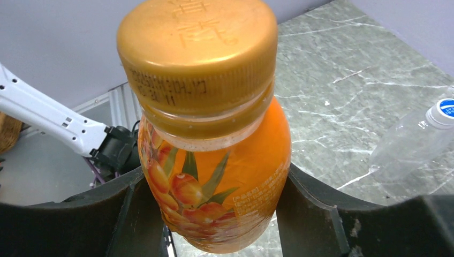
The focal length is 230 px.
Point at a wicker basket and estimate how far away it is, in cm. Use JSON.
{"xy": [10, 124], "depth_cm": 67.8}
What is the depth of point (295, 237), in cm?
9.2
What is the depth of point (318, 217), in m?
0.067
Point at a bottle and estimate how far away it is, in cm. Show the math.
Pixel: (415, 141)
Endpoints: (401, 119), (428, 161)
Span in pixels = √((428 - 401)² + (161 - 119)²) = 50 px
True span ≈ 7.4 cm
Depth = focal length · true span / span in pixels = 230 · 7.4 / 50 = 34.0 cm
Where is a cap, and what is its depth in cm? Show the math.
Pixel: (197, 45)
Endpoints: (124, 69), (274, 69)
Span in pixels = 274 - 124 = 150 px
True span ≈ 3.5 cm
Depth = focal length · true span / span in pixels = 230 · 3.5 / 150 = 5.4 cm
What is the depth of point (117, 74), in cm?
68.7
